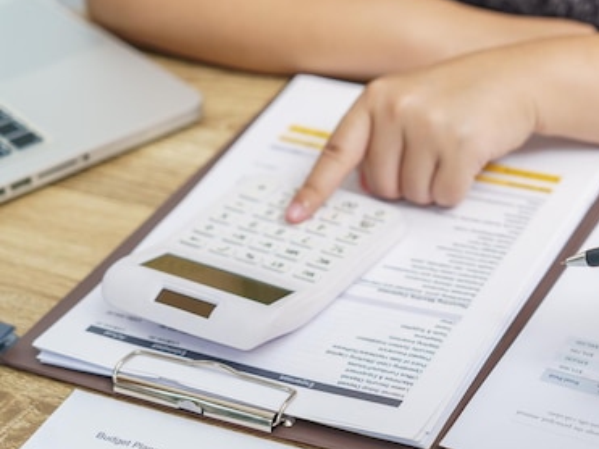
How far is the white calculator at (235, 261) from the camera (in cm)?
127.0
